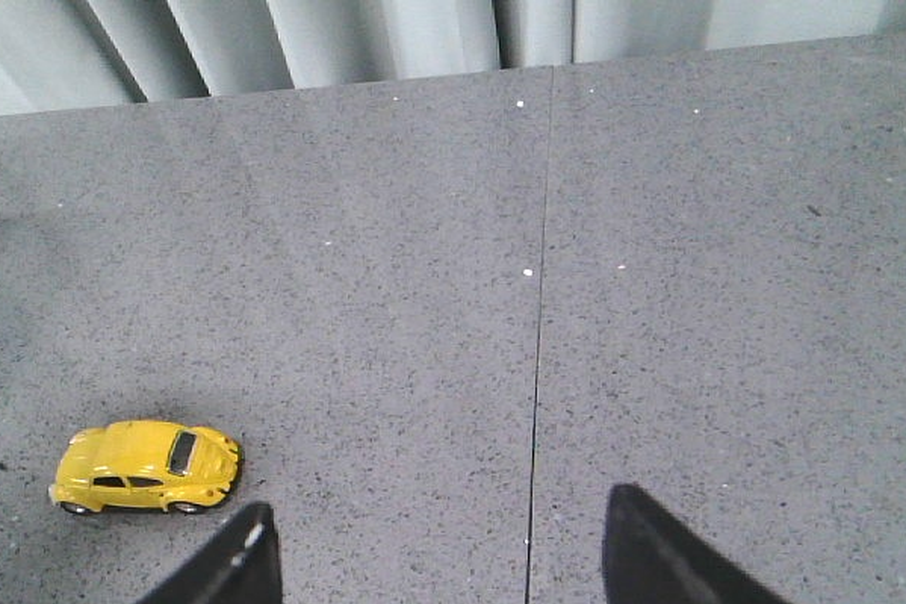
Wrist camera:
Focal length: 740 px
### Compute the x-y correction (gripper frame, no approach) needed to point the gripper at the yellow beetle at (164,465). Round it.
0.15 m to the left, 0.13 m down

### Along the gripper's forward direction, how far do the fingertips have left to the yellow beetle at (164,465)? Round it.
0.25 m

